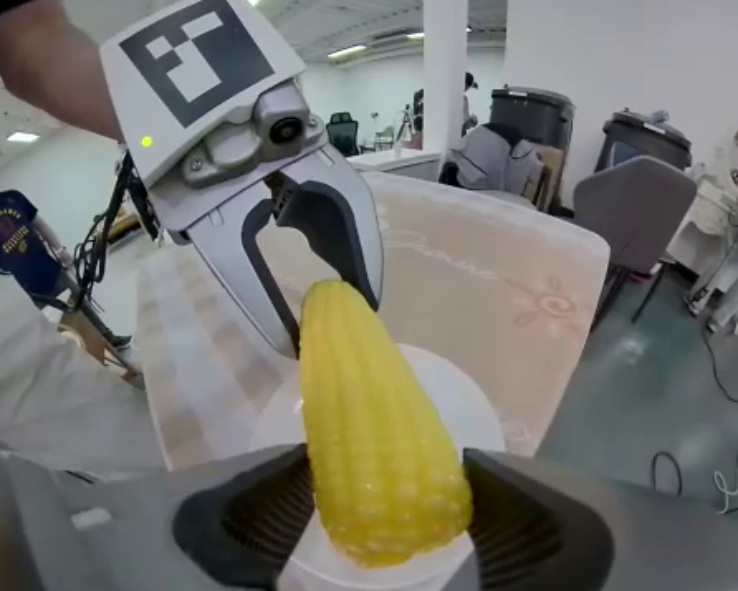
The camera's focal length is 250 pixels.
camera to the point at (426, 221) distance pls
[1] 39.5 centimetres
[2] 21.4 centimetres
Answer: 1
Out of the point at (561, 434) and the point at (189, 307), which one is the farther away?
[1] the point at (561, 434)
[2] the point at (189, 307)
Answer: 1
Camera distance of the point at (292, 273)?
[1] 31.5 centimetres
[2] 18.6 centimetres
Answer: 1
